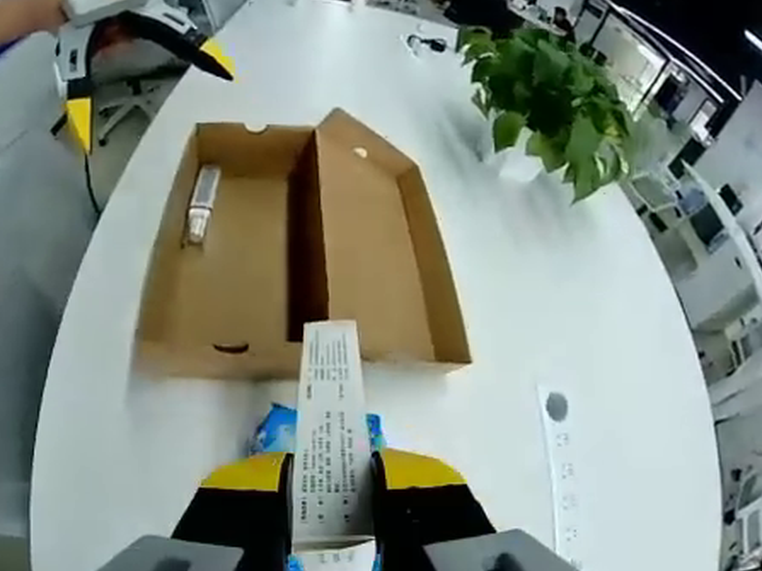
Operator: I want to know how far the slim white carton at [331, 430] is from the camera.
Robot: approximately 12.7 cm
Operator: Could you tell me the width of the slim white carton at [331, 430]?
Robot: approximately 2.7 cm
